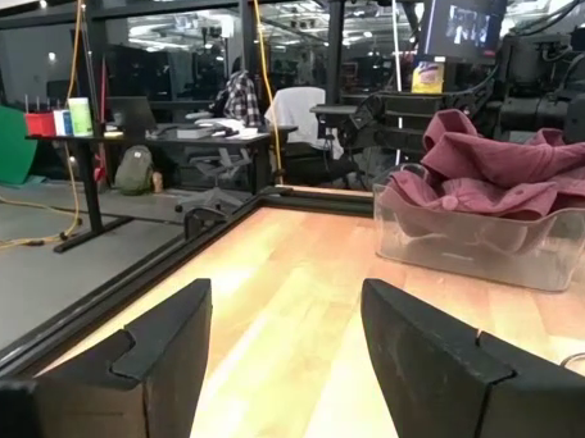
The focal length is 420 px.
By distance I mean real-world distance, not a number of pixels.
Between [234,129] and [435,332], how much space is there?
8.566 feet

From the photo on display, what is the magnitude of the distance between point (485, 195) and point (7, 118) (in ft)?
16.398

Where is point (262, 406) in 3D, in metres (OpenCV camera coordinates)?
(-0.025, 0.150, 0.328)

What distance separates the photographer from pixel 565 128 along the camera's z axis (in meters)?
0.551

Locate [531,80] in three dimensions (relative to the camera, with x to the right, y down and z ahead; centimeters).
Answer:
(33.4, -19.6, 61.8)

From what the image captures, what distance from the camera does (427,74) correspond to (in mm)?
1502

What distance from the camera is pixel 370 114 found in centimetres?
85.0

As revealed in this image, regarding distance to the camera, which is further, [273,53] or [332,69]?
[273,53]

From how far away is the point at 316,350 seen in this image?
0.400 metres

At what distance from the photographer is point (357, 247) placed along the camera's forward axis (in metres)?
0.647

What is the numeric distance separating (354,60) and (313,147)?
0.957 metres

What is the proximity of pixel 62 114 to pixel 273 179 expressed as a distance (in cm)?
145.2

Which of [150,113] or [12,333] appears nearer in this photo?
[12,333]

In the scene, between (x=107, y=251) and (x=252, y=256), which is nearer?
(x=252, y=256)

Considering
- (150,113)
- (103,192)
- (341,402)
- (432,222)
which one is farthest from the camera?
(103,192)

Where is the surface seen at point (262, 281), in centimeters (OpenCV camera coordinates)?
(-4.0, 8.0, 53.2)

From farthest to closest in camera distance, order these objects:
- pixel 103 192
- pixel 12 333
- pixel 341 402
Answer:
pixel 103 192 → pixel 12 333 → pixel 341 402

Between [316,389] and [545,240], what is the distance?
327mm

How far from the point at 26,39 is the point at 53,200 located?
5.357 ft

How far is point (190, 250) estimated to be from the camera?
0.599m

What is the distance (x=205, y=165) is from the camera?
3.227 metres

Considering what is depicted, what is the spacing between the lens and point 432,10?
46.47 inches

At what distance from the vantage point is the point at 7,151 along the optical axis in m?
4.244
